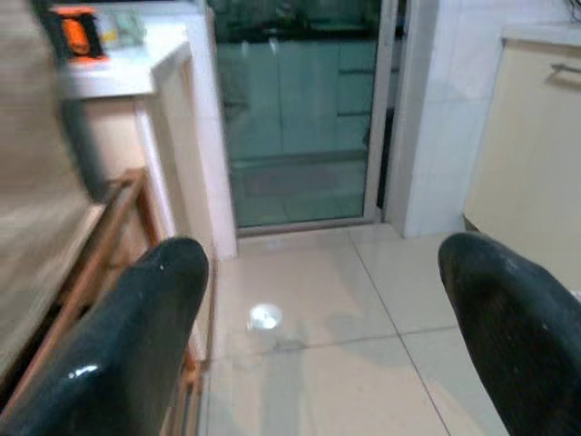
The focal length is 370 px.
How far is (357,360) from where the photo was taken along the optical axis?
0.968 m

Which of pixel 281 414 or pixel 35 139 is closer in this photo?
pixel 35 139

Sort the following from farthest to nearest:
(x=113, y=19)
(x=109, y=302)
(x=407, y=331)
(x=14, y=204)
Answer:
(x=407, y=331) > (x=113, y=19) > (x=14, y=204) > (x=109, y=302)

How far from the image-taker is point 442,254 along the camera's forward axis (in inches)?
3.89

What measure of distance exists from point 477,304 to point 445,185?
4.179ft

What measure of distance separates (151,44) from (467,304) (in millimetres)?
1006

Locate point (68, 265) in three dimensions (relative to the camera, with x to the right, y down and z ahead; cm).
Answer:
(-22.6, 4.4, 37.2)

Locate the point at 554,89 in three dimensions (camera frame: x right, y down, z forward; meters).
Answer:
(0.655, -0.332, 0.921)

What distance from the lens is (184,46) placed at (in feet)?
2.969

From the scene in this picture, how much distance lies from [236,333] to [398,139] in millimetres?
834

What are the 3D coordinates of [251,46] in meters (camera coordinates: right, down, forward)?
(-0.130, -0.540, 1.137)

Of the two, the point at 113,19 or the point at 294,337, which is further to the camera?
the point at 294,337

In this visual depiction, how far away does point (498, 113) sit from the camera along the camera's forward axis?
1.104 m

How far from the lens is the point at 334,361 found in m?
0.966

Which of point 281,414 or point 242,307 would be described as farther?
point 242,307

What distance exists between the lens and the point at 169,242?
92mm

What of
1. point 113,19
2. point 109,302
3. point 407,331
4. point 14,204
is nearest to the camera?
point 109,302

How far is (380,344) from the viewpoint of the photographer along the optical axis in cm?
100.1

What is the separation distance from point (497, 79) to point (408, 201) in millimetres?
452

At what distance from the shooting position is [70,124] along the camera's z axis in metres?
0.419

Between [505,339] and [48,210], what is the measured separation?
0.396m

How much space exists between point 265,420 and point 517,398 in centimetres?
90.3

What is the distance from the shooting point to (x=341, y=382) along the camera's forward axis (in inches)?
36.25
